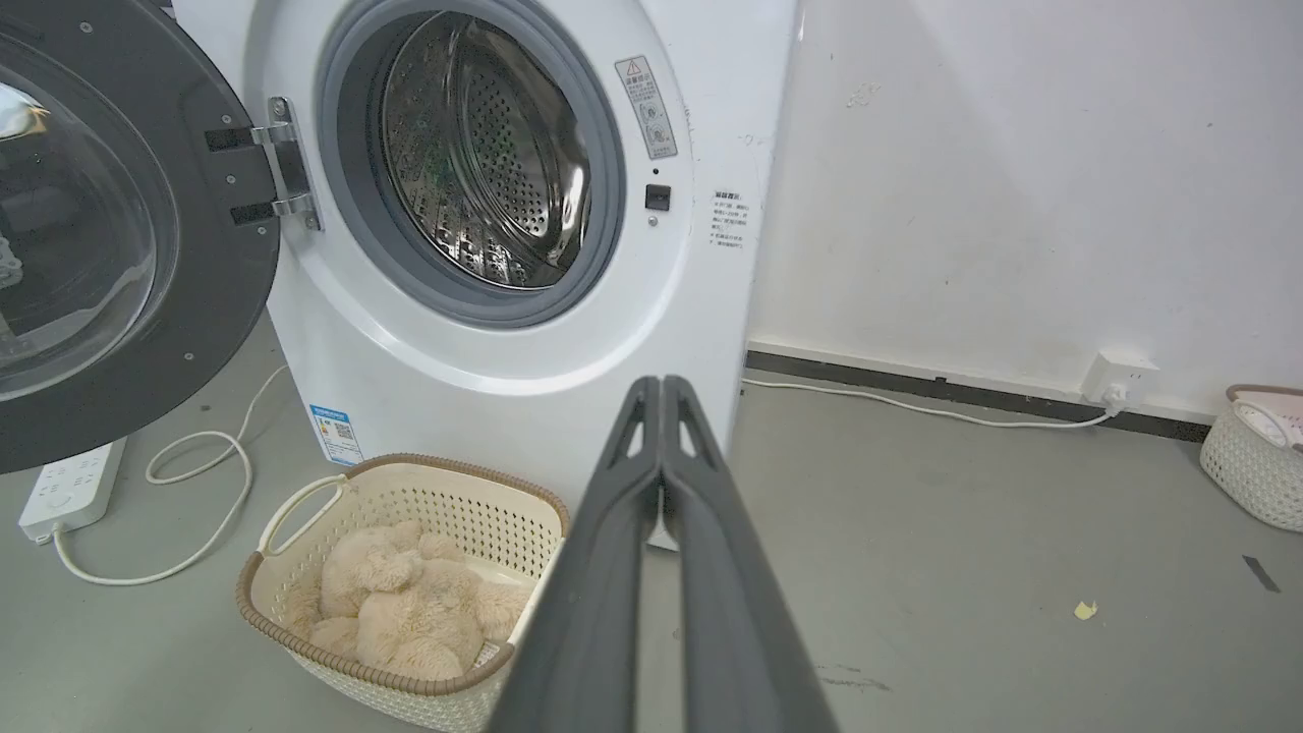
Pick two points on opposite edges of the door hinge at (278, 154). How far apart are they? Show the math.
Physical size ≈ 11.1 cm
Edges: (267, 107), (294, 216)
Apparent size = √((294 - 267)² + (216 - 107)²) = 112 px
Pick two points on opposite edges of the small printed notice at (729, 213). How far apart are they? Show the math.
Physical size ≈ 4.5 cm
Edges: (728, 247), (731, 192)
Apparent size = √((731 - 728)² + (247 - 192)²) = 55 px
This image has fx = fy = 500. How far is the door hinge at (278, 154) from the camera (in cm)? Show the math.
Depth = focal length · physical size / apparent size = 500 · 11.1 / 112 = 49.6 cm
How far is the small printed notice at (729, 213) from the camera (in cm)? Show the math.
Depth = focal length · physical size / apparent size = 500 · 4.5 / 55 = 40.9 cm
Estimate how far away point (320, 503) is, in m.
0.772
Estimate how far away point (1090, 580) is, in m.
0.670
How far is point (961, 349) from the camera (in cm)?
96.3
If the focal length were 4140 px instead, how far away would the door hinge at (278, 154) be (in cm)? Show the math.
Depth = focal length · physical size / apparent size = 4140 · 11.1 / 112 = 410.3 cm
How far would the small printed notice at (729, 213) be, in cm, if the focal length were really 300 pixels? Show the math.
Depth = focal length · physical size / apparent size = 300 · 4.5 / 55 = 24.5 cm
